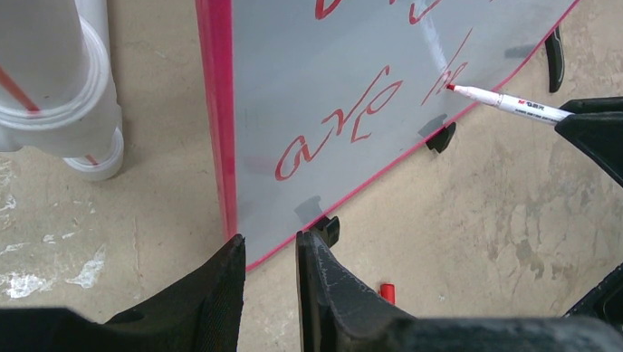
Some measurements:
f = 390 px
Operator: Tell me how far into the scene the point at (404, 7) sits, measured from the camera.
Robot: approximately 13.1 cm
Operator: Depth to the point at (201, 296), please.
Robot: approximately 8.3 cm
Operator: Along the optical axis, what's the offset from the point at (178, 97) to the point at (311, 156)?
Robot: approximately -10.6 cm
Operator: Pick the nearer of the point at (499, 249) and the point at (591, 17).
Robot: the point at (499, 249)
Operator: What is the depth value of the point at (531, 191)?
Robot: approximately 43.5 cm
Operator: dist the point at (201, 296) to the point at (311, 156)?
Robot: approximately 10.4 cm
